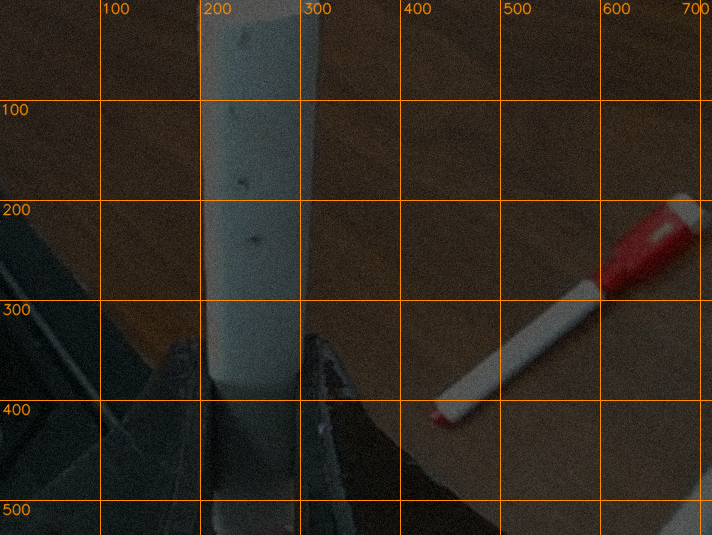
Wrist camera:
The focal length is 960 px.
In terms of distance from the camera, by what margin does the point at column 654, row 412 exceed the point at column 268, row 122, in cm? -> 20.2 cm farther.
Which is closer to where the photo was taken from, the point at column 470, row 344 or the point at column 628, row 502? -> The point at column 628, row 502 is nearer.
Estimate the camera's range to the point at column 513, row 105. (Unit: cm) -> Looks like 37.5 cm.
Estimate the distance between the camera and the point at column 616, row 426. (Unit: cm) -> That's 31.0 cm.
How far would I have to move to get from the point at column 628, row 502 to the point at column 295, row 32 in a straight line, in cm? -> About 24.0 cm, straight-line.
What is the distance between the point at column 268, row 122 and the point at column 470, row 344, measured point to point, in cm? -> About 25.2 cm, straight-line.
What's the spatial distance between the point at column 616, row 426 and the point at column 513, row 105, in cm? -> That's roughly 13.2 cm.
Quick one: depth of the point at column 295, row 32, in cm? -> Depth: 9.9 cm.
